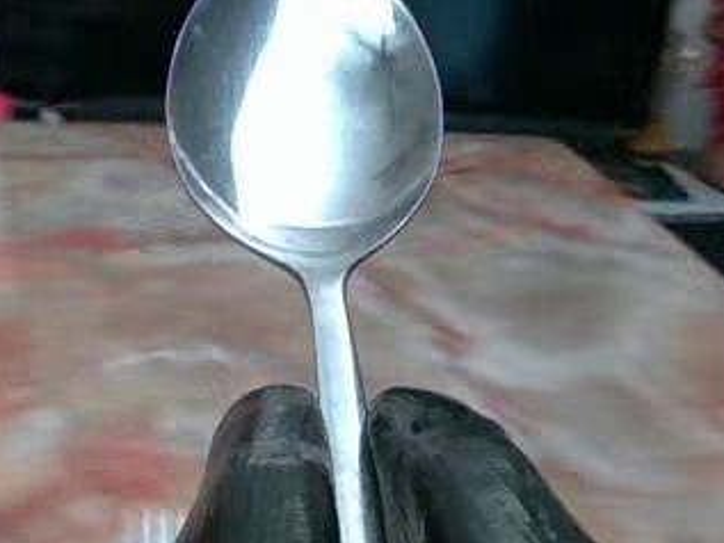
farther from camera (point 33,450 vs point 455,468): point 33,450
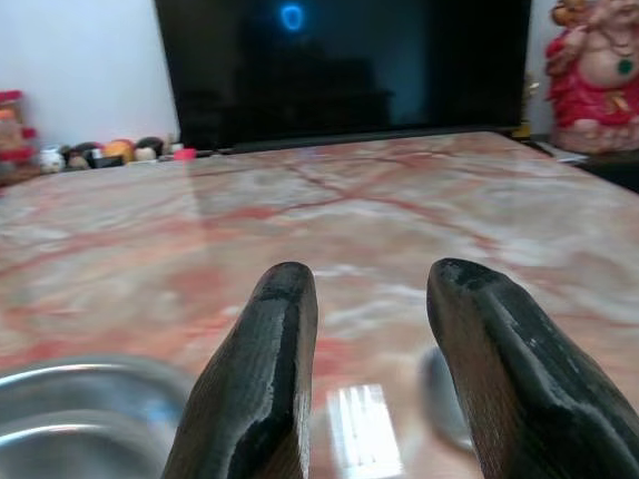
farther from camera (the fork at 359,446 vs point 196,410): the fork at 359,446
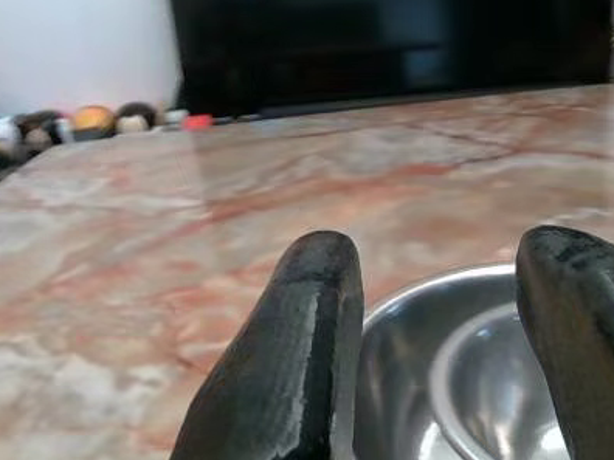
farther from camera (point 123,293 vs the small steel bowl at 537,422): point 123,293
